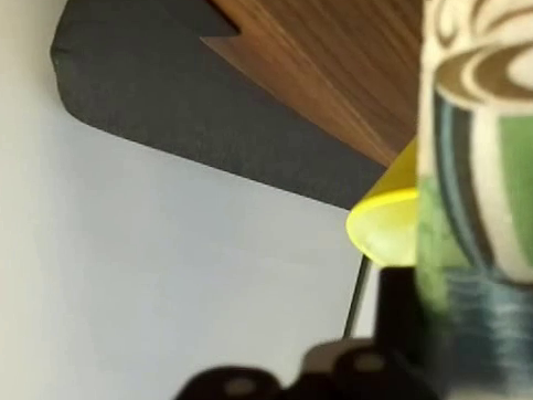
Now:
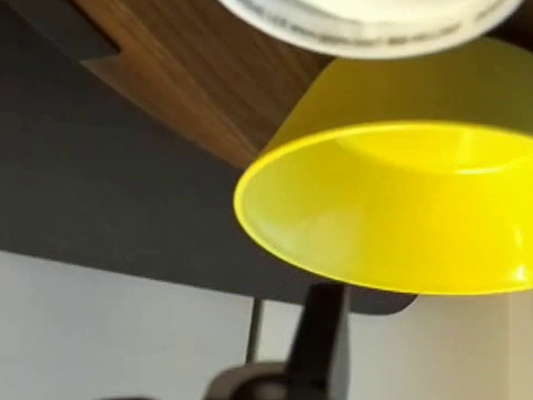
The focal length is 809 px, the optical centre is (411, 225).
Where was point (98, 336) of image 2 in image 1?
[218, 237]
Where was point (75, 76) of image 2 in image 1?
out of view
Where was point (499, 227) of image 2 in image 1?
out of view
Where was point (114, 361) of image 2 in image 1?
[230, 264]
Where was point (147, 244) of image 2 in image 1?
[272, 156]
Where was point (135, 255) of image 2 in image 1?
[259, 165]
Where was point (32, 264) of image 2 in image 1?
[163, 160]
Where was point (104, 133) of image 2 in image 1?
hidden
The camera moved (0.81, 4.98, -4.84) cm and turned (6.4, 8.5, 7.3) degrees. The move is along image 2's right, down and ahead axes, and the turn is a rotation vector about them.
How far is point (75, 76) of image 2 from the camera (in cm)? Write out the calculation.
Same point in image 1: out of view, so can't triangulate
Depth by eye ≈ 139.6 cm
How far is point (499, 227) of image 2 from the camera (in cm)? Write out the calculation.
Same point in image 1: out of view, so can't triangulate
Depth by eye ≈ 42.7 cm
